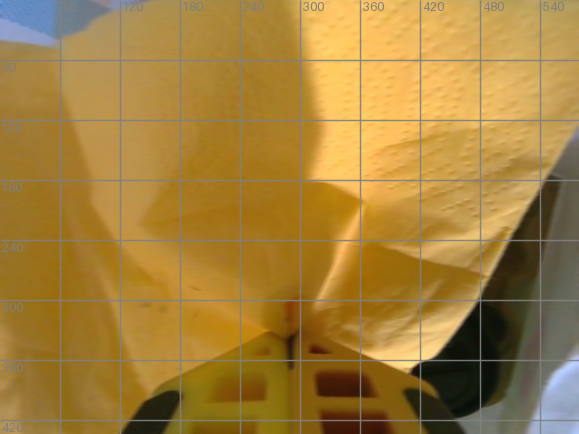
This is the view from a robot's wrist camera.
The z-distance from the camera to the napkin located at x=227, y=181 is 88 mm.
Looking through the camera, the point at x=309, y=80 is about 72 mm away.
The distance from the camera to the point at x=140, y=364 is 125 mm.
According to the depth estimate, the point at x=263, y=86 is 74 mm from the camera.
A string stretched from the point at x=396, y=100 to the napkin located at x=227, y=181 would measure 43 mm.
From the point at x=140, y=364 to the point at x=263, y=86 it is 105 mm.
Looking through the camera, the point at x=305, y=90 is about 74 mm away.
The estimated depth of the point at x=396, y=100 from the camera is 72 mm.
